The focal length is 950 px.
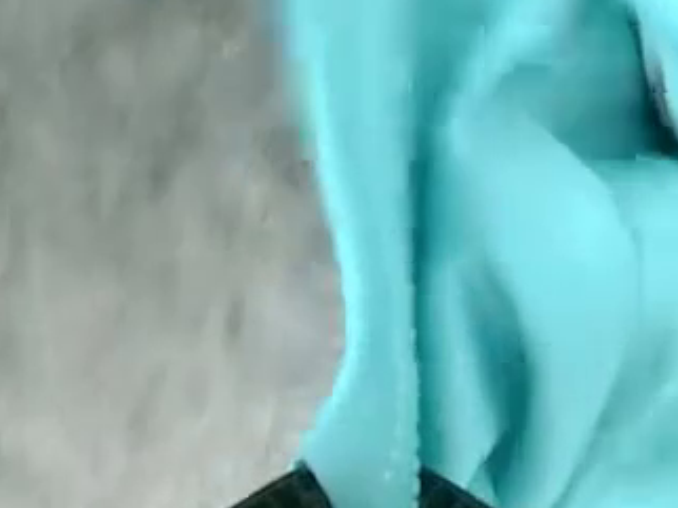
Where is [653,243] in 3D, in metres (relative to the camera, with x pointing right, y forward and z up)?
(0.050, 0.147, 0.002)

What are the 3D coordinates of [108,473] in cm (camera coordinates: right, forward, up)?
(-5.1, 21.5, -4.9)

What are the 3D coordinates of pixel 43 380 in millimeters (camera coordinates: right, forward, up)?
(-62, 207, -27)

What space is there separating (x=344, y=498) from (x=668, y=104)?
0.080m

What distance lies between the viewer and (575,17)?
0.479 feet

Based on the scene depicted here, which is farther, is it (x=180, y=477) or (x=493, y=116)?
(x=180, y=477)

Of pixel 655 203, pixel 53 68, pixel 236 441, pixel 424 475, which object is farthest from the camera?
pixel 236 441

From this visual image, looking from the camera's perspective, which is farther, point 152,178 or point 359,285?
point 152,178

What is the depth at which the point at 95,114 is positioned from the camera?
7.21 inches

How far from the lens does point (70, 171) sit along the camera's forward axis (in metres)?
0.188

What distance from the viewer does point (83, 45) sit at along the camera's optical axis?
0.585ft

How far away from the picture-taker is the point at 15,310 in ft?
0.660

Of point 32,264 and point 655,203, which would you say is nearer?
point 655,203

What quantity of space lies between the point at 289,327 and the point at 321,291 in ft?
0.035

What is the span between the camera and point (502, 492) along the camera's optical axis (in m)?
0.156

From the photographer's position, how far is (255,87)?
0.178 m

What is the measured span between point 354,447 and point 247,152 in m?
0.076

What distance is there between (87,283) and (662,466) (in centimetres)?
11.7

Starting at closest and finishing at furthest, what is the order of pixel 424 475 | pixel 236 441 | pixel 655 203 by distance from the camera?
pixel 424 475, pixel 655 203, pixel 236 441

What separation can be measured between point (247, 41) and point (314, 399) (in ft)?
0.245

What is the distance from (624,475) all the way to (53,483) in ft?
0.417

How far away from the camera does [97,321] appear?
20.0cm

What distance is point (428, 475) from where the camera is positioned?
127mm
